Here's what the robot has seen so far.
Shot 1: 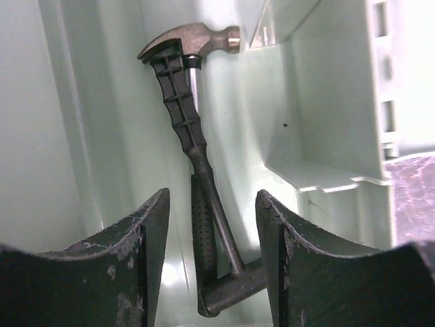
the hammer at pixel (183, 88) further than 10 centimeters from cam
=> Yes
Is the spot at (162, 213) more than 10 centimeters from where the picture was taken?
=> Yes
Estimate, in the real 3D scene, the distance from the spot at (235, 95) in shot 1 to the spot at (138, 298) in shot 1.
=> 17.9 centimeters
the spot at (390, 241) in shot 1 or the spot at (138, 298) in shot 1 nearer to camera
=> The spot at (138, 298) in shot 1
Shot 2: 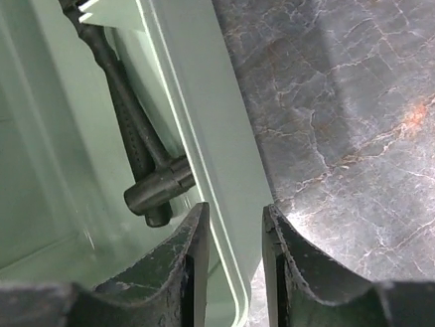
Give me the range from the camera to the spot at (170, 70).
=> 16.7 centimeters
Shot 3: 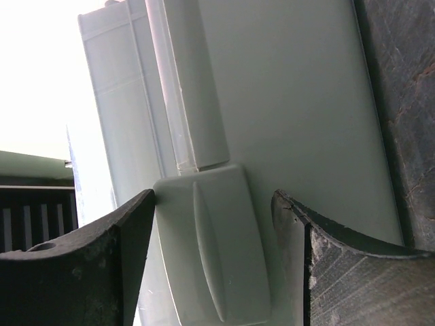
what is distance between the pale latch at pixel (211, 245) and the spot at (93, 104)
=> 14.7 centimeters
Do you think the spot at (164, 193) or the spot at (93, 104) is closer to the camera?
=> The spot at (164, 193)
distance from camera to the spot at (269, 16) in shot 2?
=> 24.9 centimeters
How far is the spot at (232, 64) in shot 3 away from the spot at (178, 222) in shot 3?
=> 9.7 centimeters
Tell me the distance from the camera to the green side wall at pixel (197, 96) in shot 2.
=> 18.4 centimeters
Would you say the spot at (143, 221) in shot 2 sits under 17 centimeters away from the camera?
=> No
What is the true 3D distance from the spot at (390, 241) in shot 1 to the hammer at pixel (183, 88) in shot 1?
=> 16.3 centimeters
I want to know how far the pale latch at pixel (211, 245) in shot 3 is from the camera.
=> 14.4 centimeters
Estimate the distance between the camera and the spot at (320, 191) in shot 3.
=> 15.2 centimeters
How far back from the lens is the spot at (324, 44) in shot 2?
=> 23.8 centimeters
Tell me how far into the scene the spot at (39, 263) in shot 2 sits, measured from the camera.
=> 31.7 centimeters
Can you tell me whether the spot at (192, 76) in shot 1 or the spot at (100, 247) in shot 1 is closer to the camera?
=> The spot at (100, 247) in shot 1
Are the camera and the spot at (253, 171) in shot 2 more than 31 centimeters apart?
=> No
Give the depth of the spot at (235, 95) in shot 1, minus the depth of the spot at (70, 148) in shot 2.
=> -12.0 centimeters
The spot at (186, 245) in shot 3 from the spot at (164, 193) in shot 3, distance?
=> 3.1 centimeters
